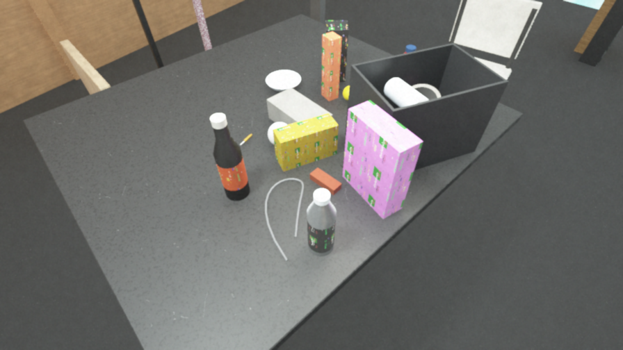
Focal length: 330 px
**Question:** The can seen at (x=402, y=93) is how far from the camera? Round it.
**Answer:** 79 centimeters

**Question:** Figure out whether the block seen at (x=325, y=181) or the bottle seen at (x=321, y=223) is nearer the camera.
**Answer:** the bottle

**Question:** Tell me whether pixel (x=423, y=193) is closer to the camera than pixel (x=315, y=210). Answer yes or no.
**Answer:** no

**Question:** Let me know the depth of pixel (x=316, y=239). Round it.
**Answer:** 66 centimeters

